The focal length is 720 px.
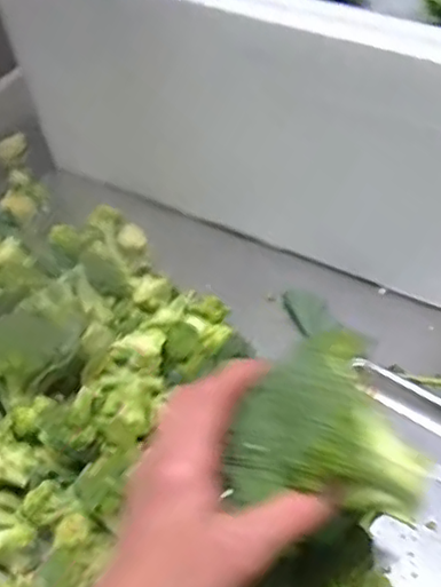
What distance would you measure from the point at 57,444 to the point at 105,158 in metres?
0.420

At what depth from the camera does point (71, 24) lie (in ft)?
2.673

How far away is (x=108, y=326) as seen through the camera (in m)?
0.755

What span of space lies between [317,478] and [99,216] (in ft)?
2.067

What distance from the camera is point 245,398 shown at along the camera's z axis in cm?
34.4

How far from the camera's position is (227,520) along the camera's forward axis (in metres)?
0.304

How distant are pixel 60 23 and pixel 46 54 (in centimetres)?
5.3

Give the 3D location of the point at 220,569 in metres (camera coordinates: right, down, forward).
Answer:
(0.000, 0.118, 0.297)

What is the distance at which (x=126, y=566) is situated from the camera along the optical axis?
1.002 ft

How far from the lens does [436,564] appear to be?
1.538 ft

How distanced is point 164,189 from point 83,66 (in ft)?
0.501

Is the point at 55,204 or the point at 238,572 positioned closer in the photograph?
the point at 238,572

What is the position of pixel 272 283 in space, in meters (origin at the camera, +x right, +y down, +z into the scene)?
(0.059, -0.009, 0.828)

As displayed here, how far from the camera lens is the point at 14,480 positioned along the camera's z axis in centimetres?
63.4

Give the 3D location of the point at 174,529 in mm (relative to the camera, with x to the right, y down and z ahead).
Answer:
(-20, 101, 302)

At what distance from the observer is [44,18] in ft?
2.693

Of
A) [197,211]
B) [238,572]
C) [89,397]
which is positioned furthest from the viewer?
[197,211]

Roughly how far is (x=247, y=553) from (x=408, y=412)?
28.5 cm

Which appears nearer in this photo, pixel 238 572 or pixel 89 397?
pixel 238 572

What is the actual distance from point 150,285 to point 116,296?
0.126ft

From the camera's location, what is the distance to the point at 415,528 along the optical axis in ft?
1.605

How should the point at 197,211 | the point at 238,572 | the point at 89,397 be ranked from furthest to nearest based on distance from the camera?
the point at 197,211 > the point at 89,397 > the point at 238,572
